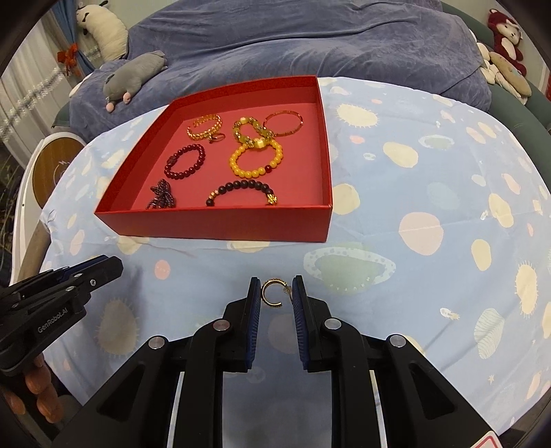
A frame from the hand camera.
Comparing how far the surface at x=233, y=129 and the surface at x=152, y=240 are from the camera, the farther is the surface at x=233, y=129.
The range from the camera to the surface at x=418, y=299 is 0.135m.
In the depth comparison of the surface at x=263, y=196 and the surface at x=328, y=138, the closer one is the surface at x=263, y=196.
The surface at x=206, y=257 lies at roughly 0.181m from the camera.
